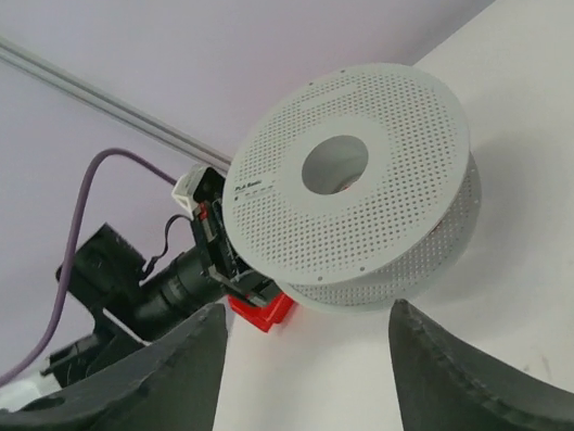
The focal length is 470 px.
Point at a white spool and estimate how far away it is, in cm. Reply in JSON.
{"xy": [353, 215], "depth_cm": 32.7}
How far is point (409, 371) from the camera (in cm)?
12.5
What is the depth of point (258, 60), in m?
0.773
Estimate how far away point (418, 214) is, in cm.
30.6
